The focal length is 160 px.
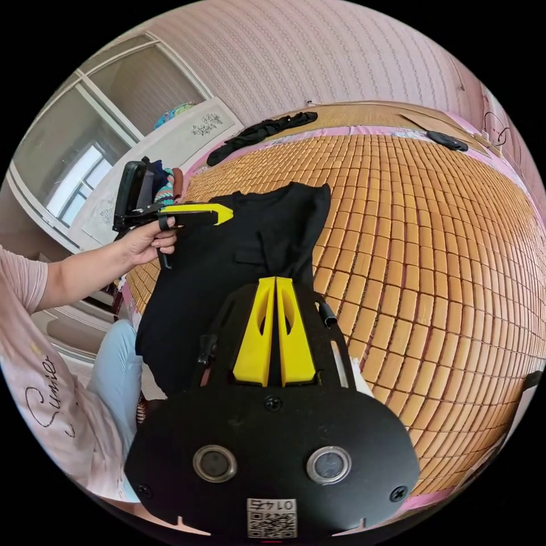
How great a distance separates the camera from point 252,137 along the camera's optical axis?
2.302 ft

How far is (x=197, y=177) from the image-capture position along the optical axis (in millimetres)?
857

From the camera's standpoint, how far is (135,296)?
0.490 m

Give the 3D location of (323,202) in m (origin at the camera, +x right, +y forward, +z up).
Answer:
(0.094, 0.271, 0.139)

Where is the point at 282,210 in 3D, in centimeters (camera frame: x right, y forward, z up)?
(1.9, 31.8, 13.8)

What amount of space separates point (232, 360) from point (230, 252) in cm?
28.1

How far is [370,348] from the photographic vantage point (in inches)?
6.04

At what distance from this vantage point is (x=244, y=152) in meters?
0.698

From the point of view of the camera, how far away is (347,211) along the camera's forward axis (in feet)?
0.829

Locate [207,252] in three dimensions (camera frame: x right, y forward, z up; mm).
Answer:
(-153, 351, 56)

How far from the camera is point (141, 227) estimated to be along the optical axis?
0.643 ft

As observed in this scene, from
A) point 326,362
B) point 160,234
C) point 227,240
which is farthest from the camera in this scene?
point 227,240

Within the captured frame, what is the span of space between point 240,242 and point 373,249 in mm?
246

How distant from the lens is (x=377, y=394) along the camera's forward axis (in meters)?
0.126

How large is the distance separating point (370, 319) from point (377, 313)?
1.2 centimetres

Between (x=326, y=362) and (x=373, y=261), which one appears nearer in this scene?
(x=326, y=362)

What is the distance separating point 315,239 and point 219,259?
0.656 feet

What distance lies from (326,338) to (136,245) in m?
0.289

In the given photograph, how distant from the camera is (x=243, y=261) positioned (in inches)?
11.43

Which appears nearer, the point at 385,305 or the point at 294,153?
the point at 385,305

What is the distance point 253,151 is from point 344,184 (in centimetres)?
58.7

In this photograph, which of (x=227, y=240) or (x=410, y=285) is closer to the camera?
(x=410, y=285)

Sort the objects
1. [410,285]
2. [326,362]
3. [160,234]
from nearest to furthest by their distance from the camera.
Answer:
1. [326,362]
2. [410,285]
3. [160,234]
